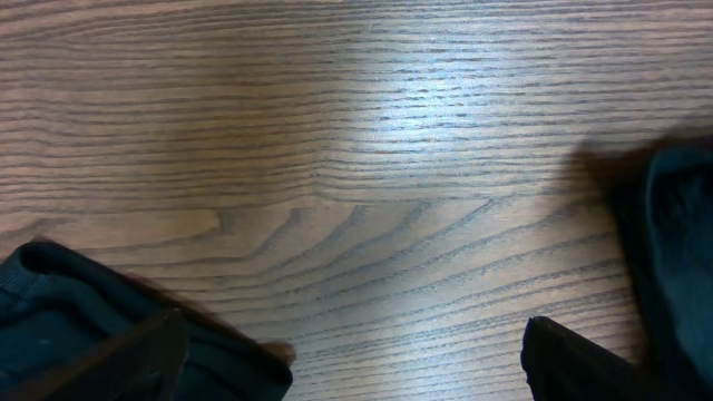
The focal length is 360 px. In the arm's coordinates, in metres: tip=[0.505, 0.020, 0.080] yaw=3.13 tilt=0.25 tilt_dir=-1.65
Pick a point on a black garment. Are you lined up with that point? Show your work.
Black garment: pixel (662, 202)
Where the gripper would land: (353, 235)
Error right in the picture ≈ 0.145 m
Error up in the picture ≈ 0.020 m
Picture right, in the arm's axes = (cos(yaw), sin(yaw)) = (cos(3.13), sin(3.13)) = (-1.000, 0.012)
Picture up, in the arm's axes = (-sin(yaw), cos(yaw)) = (-0.012, -1.000)
Move = error right × picture right + error up × picture up = 0.145 × (-1.000, 0.012) + 0.020 × (-0.012, -1.000) = (-0.145, -0.018) m
Target = tip + move = (0.505, 0.020) + (-0.145, -0.018) = (0.360, 0.002) m
Distance to move = √((-0.145)² + (-0.018)²) = 0.146 m
Lined up (within 0.02 m)? 0.146 ≥ 0.02, so no
